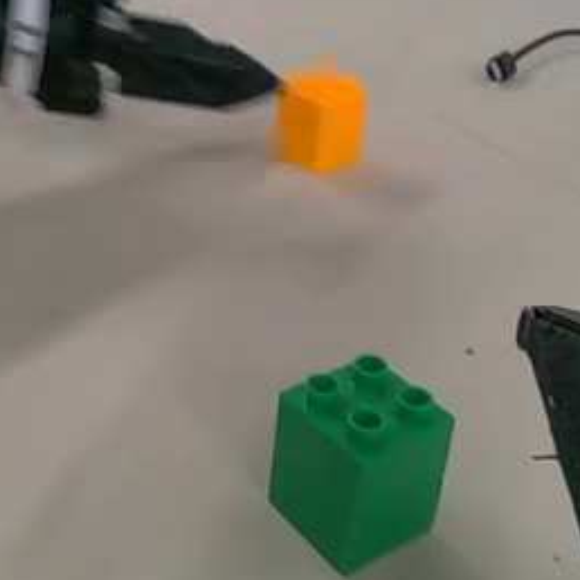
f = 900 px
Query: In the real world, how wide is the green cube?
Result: 2.1 inches.
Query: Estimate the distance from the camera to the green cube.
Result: 8.0 inches.
